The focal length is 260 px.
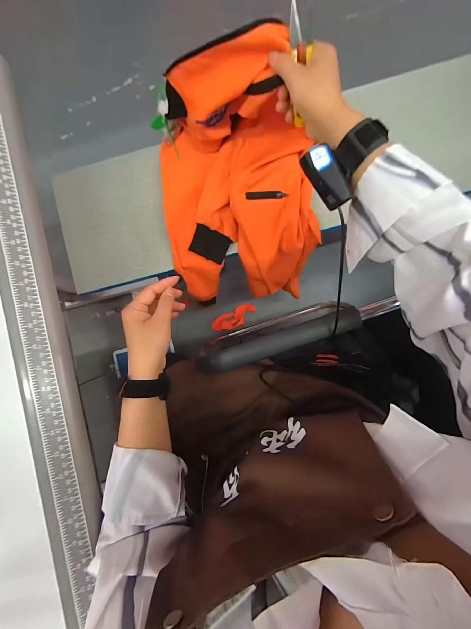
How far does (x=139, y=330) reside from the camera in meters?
0.33

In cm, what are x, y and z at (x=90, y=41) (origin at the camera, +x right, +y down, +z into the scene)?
(-56.3, -106.2, 101.4)

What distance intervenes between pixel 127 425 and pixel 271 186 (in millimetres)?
485

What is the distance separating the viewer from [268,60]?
337 millimetres

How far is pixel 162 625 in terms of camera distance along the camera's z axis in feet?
0.65

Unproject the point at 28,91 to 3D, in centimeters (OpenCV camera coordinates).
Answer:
(-80.9, -87.5, 101.9)

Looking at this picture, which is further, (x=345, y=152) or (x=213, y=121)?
(x=213, y=121)

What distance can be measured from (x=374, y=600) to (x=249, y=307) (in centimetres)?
88.9

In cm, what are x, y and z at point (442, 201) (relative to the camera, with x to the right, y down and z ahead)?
(20.1, -11.0, 25.2)

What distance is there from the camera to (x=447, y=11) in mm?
1020

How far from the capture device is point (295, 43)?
0.31 m

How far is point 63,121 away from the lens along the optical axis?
1.10 metres

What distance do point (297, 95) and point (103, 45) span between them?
124.4 cm

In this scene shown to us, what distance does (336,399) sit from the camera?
455mm

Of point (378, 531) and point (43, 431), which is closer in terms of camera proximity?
point (378, 531)

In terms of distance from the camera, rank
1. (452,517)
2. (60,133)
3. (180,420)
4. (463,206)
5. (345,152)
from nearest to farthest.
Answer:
(452,517), (463,206), (345,152), (180,420), (60,133)

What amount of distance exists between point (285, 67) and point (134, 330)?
0.37 metres

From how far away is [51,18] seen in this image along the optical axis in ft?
3.03

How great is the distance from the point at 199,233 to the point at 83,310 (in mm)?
762

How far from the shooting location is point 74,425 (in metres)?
0.32

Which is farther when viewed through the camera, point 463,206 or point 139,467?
point 139,467

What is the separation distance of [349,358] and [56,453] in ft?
1.70

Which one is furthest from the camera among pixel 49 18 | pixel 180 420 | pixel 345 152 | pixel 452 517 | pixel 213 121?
pixel 49 18
